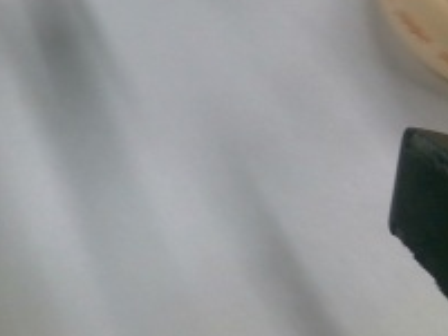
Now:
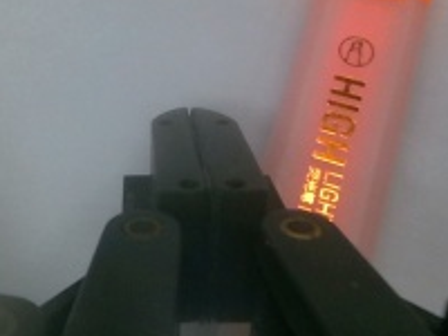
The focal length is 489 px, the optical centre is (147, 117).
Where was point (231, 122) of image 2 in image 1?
moved
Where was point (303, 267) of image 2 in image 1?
on the gripper
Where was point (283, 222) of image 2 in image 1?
on the gripper
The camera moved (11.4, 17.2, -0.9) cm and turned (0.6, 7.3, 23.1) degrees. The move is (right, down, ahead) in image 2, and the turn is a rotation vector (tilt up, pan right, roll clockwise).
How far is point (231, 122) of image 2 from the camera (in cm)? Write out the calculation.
Match in image 1: it moved, so can't triangulate
Depth by eye ≈ 11.2 cm
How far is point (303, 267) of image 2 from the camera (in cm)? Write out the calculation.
Match in image 1: it moves with the camera, so can't triangulate
Depth by eye ≈ 6.2 cm
